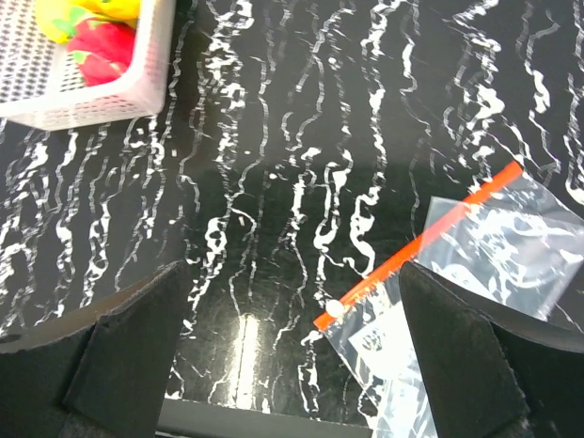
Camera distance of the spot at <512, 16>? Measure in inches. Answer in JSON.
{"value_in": 17.1}

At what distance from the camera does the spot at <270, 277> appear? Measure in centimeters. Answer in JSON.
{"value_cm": 40.5}

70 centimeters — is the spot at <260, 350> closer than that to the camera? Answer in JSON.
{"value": true}

